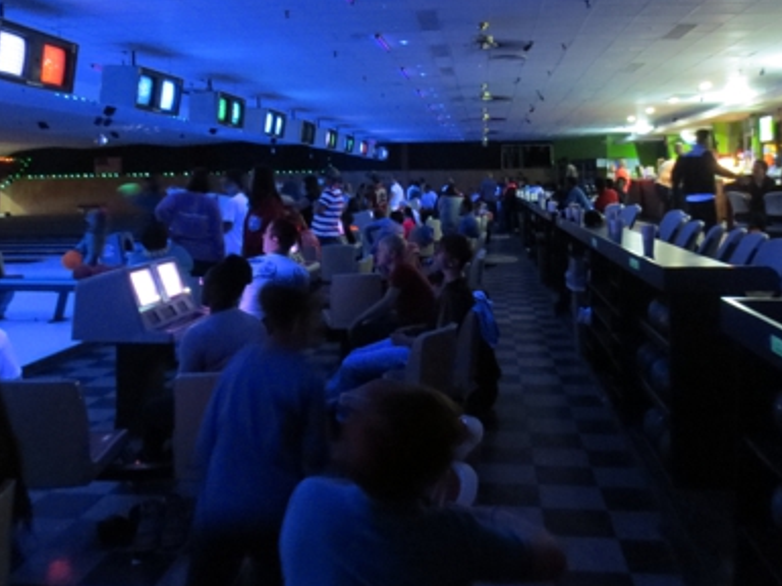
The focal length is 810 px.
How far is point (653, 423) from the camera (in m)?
3.44
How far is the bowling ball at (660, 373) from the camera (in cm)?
327.3
